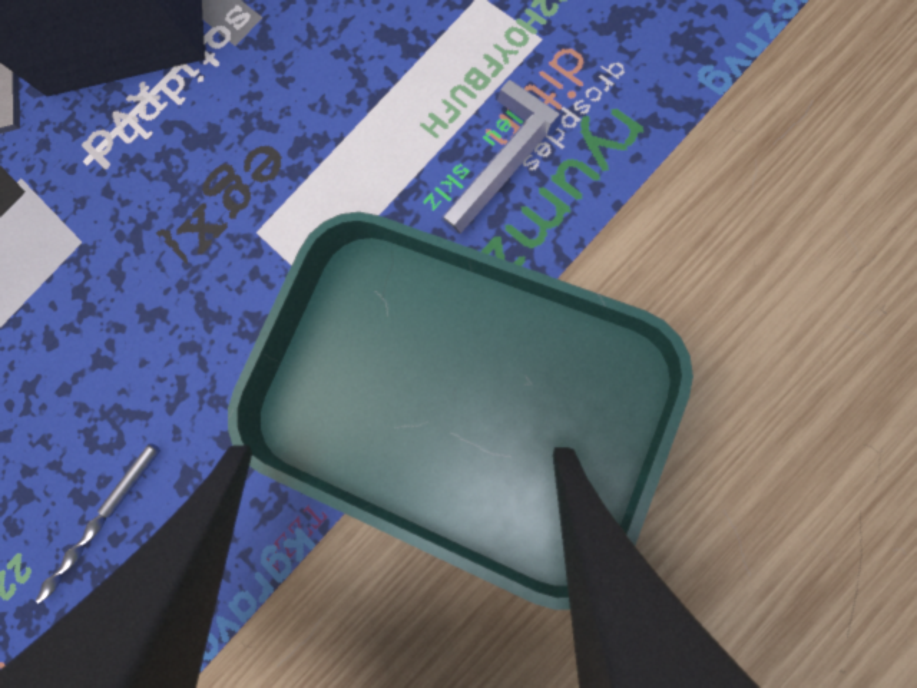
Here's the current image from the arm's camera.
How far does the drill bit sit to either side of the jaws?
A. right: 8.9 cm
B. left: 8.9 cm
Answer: B.
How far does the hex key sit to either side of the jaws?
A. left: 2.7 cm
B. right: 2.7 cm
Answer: B.
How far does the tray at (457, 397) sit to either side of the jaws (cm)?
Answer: Right: 1.2 cm.
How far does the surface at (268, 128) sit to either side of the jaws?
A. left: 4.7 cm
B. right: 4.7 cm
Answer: A.
